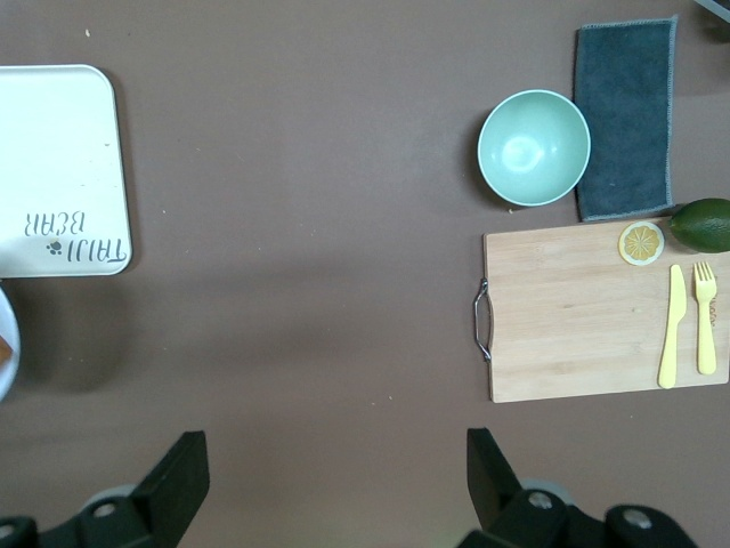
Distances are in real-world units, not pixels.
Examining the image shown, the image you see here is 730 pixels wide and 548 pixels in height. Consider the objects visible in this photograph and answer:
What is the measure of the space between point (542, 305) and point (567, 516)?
1.724ft

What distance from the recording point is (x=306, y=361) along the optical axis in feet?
2.02

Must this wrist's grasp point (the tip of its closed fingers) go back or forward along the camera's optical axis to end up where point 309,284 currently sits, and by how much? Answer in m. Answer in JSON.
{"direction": "forward", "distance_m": 0.436}

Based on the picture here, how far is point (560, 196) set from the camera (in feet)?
1.73

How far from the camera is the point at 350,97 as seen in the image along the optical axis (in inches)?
22.04

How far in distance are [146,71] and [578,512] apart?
643 millimetres

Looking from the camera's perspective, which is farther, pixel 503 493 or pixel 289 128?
pixel 289 128

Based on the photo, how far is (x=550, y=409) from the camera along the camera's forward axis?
623mm

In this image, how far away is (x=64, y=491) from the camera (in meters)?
0.65

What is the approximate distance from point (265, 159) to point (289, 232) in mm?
99

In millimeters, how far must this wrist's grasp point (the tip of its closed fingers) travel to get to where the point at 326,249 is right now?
440

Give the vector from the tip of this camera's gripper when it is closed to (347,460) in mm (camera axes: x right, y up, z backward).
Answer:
(-19, -209, -476)

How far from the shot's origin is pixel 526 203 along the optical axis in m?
0.53

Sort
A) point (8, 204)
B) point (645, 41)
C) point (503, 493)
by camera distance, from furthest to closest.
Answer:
point (8, 204)
point (645, 41)
point (503, 493)

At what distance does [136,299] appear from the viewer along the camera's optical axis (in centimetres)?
60.4

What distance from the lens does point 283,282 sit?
1.966 ft

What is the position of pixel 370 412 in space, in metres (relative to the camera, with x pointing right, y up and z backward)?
(0.004, -0.195, -0.628)

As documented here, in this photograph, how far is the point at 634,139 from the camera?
0.56 metres

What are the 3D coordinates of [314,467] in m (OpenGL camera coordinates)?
(-0.078, -0.280, -0.642)

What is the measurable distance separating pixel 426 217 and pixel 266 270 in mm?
225

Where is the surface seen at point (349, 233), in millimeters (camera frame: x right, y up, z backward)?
(-24, 56, -588)

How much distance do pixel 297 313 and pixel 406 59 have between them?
0.36 m

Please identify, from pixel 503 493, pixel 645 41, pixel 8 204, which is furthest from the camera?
pixel 8 204

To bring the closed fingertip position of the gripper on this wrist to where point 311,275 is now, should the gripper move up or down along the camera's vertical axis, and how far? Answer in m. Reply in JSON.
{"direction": "up", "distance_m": 0.060}

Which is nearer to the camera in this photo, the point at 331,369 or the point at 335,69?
the point at 335,69

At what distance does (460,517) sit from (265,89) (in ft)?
2.17

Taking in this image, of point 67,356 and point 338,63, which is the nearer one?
point 338,63
